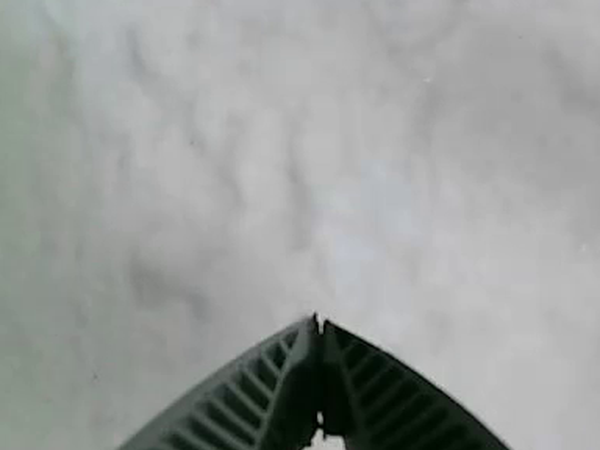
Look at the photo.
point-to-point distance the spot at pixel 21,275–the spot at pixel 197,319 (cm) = 4.3
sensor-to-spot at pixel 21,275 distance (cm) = 16.9
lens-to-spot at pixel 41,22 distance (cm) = 16.7
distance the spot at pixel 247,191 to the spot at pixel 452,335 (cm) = 5.5
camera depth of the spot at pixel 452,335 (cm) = 15.3
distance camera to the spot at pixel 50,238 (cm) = 16.8
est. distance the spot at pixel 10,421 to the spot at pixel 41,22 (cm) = 9.2
